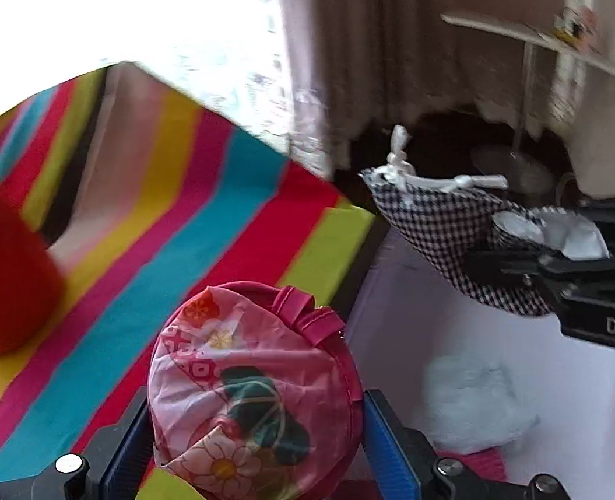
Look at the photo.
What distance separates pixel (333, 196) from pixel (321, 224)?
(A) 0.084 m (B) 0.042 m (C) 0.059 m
(B)
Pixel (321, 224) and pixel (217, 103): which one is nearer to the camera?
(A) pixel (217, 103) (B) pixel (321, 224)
(B)
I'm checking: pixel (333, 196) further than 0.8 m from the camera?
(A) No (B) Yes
(A)
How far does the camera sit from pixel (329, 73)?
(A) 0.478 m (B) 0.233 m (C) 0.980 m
(C)
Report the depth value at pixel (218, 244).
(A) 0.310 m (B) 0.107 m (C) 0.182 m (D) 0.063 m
(A)
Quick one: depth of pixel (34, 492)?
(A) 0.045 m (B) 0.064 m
(A)
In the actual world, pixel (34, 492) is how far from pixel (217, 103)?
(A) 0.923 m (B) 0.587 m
(A)
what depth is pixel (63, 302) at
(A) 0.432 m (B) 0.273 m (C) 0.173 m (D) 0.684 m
(B)
